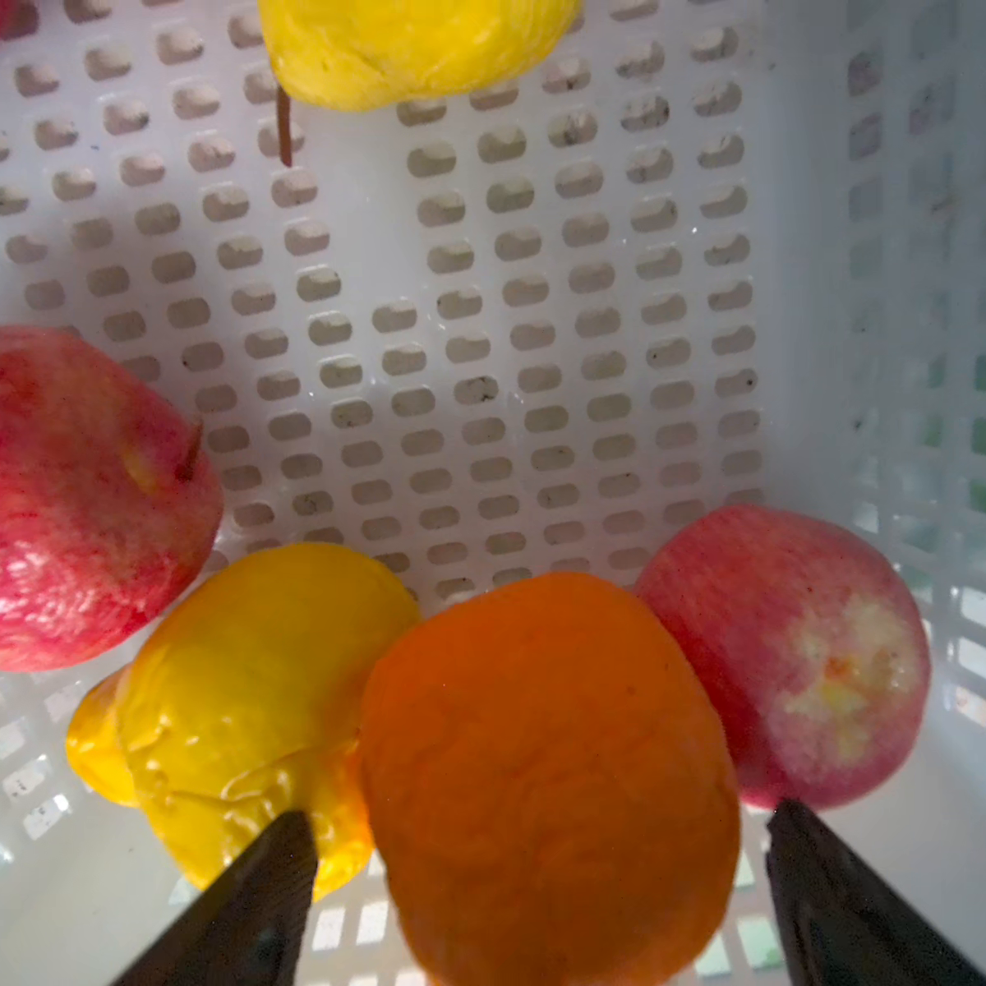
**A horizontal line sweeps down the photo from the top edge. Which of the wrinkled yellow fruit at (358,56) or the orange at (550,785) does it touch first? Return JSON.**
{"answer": "the wrinkled yellow fruit"}

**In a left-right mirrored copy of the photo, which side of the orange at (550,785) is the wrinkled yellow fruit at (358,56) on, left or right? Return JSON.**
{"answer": "right"}

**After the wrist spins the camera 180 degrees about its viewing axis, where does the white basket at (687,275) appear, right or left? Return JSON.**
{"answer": "left"}

